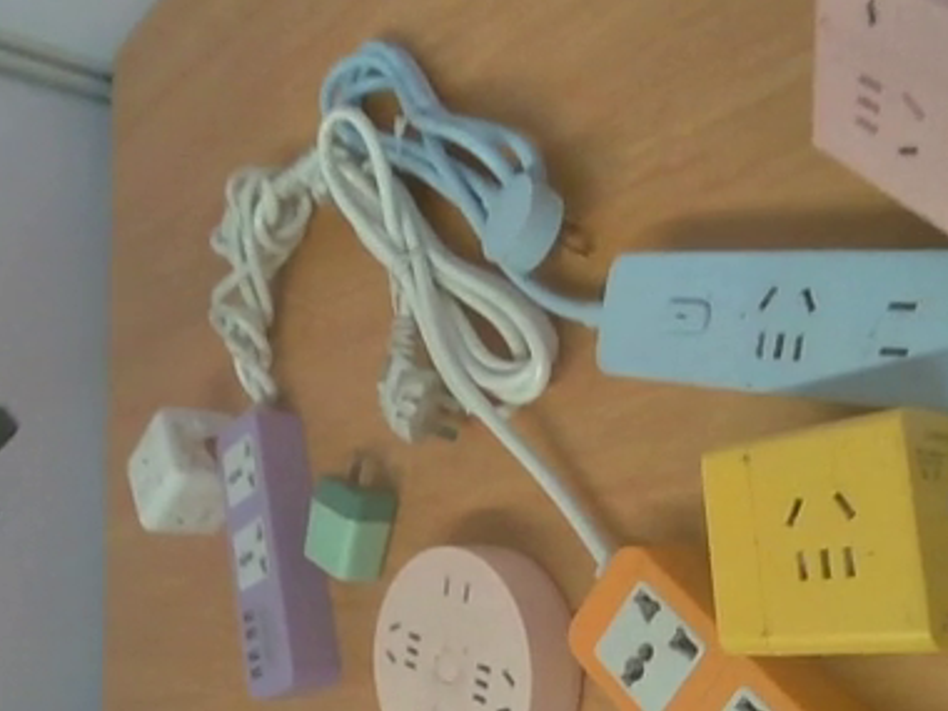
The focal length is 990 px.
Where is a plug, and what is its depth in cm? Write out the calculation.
Position in the image: (866, 532)
Opposite edges: (874, 415), (899, 650)
Size in pixels = sqrt((899 - 874)^2 + (650 - 415)^2) = 236 px
Physical size: about 5.7 cm
Depth = focal length * physical size / size in pixels = 990 * 5.7 / 236 = 23.9 cm
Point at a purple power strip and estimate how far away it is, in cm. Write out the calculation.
Position in the image: (285, 602)
Opposite edges: (252, 410), (297, 691)
Size in pixels = sqrt((297 - 252)^2 + (691 - 410)^2) = 285 px
Physical size: about 15.7 cm
Depth = focal length * physical size / size in pixels = 990 * 15.7 / 285 = 54.5 cm
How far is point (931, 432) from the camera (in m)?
0.24
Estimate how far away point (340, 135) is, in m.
0.46
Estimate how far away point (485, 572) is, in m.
0.40
